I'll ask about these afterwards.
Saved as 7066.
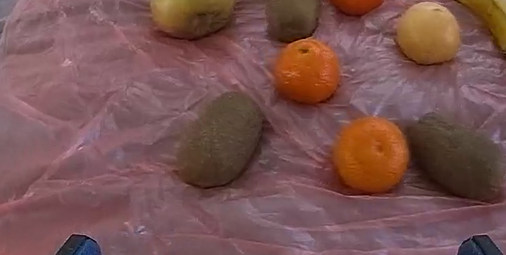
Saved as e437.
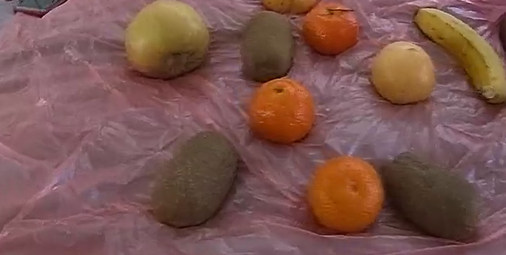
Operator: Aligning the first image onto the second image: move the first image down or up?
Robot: down
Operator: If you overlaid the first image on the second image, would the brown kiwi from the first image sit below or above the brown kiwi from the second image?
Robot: above
